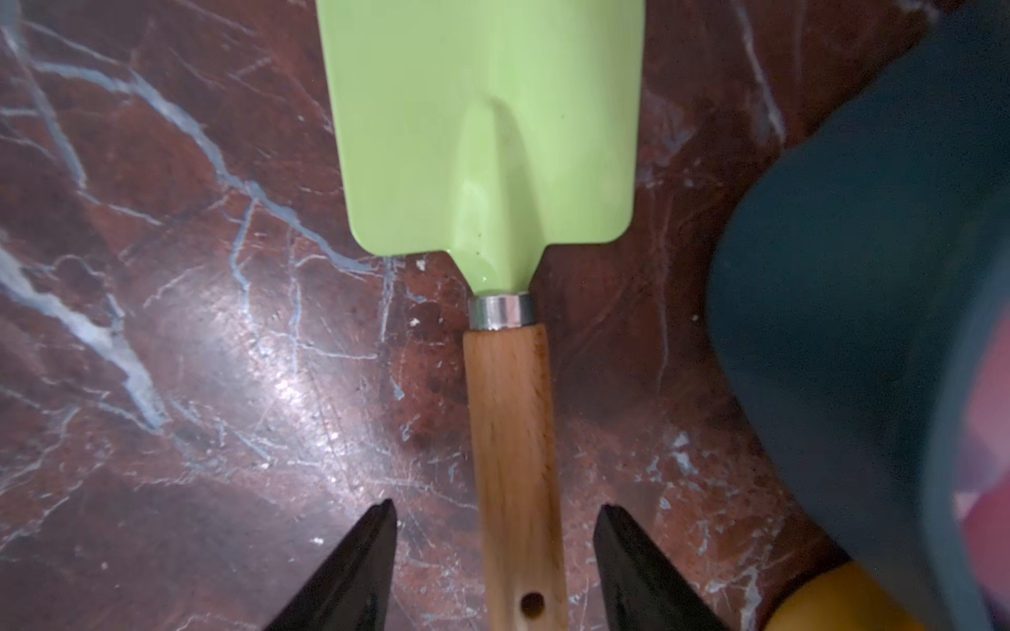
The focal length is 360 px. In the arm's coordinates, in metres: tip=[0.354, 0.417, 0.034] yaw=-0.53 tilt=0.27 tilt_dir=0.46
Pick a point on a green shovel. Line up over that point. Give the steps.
Green shovel: pixel (485, 97)
Going straight down, the gripper lands at: (495, 519)
Error right in the image ≈ 0.000 m
Error up in the image ≈ 0.099 m
Image right, in the arm's axes = (cos(yaw), sin(yaw)) = (cos(-0.53), sin(-0.53)) = (0.863, -0.506)
Image up, in the arm's axes = (-sin(yaw), cos(yaw)) = (0.506, 0.863)
Move = error right × image right + error up × image up = 0.000 × (0.863, -0.506) + 0.099 × (0.506, 0.863) = (0.050, 0.085) m
Goal = tip + move = (0.354, 0.417) + (0.050, 0.085) = (0.404, 0.502) m
Distance to move = √(0.050² + 0.085²) = 0.099 m
Lined up to begin with (within 0.02 m)? 0.099 ≥ 0.02, so no
